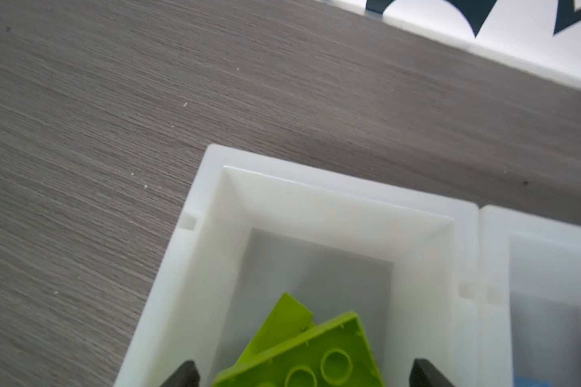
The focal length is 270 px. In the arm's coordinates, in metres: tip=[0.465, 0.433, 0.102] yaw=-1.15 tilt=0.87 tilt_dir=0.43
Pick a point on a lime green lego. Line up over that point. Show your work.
Lime green lego: at (309, 380)
Where the gripper would land: (305, 368)
Gap right in the picture ~ 0.002 m
Gap up in the picture ~ -0.004 m
Picture right, in the arm's axes = (cos(yaw), sin(yaw)) = (cos(-1.15), sin(-1.15)) = (0.408, -0.913)
Picture up, in the arm's axes = (-sin(yaw), cos(yaw)) = (0.913, 0.408)
Move = gap right * picture right + gap up * picture up = 0.002 * (0.408, -0.913) + (-0.004) * (0.913, 0.408) = (-0.003, -0.003) m
Goal = tip + move = (0.465, 0.433) + (-0.003, -0.003) = (0.462, 0.430) m
Length of the move = sqrt((-0.003)**2 + (-0.003)**2) = 0.004 m
Lined up already (within 0.02 m)? 0.004 < 0.02, so yes
